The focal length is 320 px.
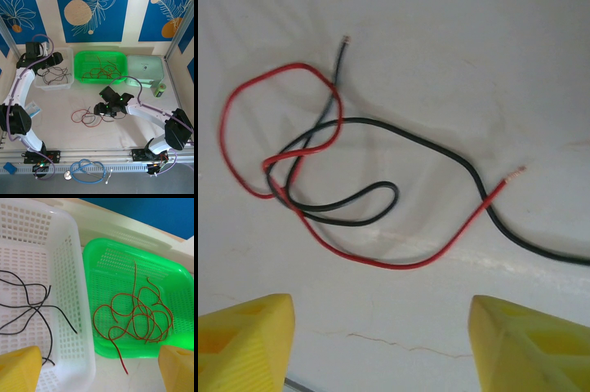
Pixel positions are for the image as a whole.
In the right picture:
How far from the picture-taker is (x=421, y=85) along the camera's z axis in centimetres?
17.0

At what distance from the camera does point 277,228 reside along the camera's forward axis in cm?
23.7

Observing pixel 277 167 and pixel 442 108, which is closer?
pixel 442 108

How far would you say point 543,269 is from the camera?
0.170 meters

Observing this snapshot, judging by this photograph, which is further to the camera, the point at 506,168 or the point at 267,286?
the point at 267,286

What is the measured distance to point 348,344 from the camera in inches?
9.34

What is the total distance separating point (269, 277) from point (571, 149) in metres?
0.226

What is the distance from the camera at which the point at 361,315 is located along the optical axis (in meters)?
0.225

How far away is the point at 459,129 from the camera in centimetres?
16.9

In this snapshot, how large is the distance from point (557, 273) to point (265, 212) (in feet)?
0.639

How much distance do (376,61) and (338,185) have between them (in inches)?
3.07

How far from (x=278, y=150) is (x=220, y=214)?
0.294ft

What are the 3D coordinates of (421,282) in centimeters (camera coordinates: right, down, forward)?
(1.7, 5.3, 19.9)

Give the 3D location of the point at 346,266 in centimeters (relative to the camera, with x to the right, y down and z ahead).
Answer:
(-3.3, 4.9, 22.0)

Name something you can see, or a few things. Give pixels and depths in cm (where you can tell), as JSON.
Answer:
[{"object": "black cable", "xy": [430, 144]}, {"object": "bench", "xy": [526, 66], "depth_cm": 15.0}, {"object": "thin red cable", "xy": [365, 261]}]

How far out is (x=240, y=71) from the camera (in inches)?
8.47

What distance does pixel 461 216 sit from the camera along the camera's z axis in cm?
17.9

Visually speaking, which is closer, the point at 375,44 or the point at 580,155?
the point at 580,155
